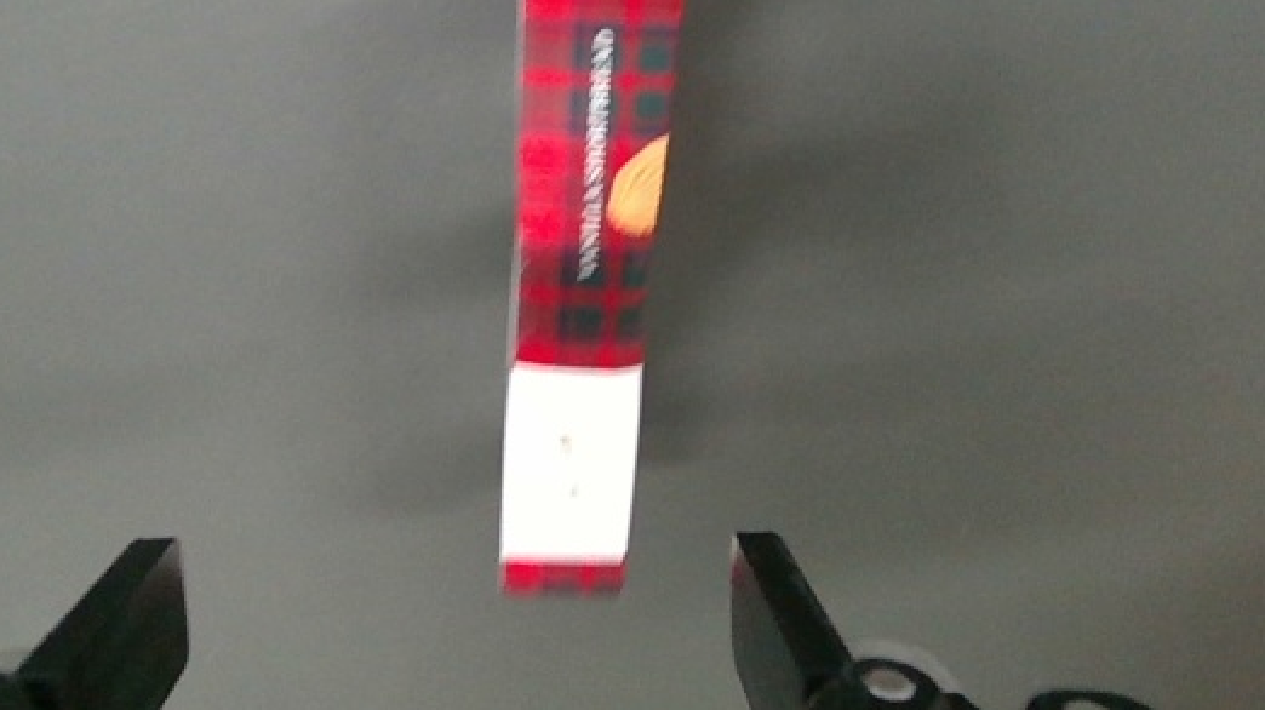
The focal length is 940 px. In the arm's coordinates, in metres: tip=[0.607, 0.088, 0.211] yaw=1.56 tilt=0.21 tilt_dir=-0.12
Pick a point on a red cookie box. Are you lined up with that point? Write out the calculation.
Red cookie box: pixel (585, 265)
Going straight down, the gripper lands at: (497, 176)
Error right in the picture ≈ 0.029 m
Error up in the picture ≈ 0.004 m
Picture right, in the arm's axes = (cos(yaw), sin(yaw)) = (cos(1.56), sin(1.56)) = (0.011, 1.000)
Picture up, in the arm's axes = (-sin(yaw), cos(yaw)) = (-1.000, 0.011)
Move = error right × picture right + error up × picture up = 0.029 × (0.011, 1.000) + 0.004 × (-1.000, 0.011) = (-0.004, 0.029) m
Goal = tip + move = (0.607, 0.088) + (-0.004, 0.029) = (0.603, 0.117) m
Distance to move = √((-0.004)² + 0.029²) = 0.029 m
Lined up (within 0.02 m)? 0.029 ≥ 0.02, so no
